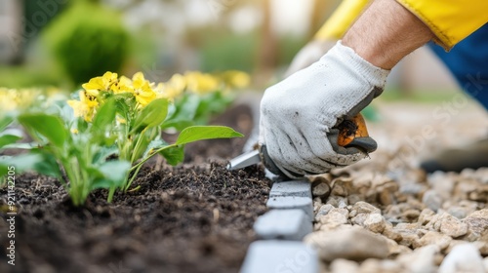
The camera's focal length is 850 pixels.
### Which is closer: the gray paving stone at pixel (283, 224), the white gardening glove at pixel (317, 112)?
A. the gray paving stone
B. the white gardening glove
A. the gray paving stone

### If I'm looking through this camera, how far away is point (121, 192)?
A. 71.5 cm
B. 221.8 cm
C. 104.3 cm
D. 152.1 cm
C. 104.3 cm

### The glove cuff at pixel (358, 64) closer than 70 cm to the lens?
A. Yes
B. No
B. No

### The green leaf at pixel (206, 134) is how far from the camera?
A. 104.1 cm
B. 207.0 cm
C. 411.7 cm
A. 104.1 cm

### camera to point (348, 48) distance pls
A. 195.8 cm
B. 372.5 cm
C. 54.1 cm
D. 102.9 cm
D. 102.9 cm

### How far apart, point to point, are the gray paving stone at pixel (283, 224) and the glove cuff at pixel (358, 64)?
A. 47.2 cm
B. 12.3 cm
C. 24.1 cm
C. 24.1 cm

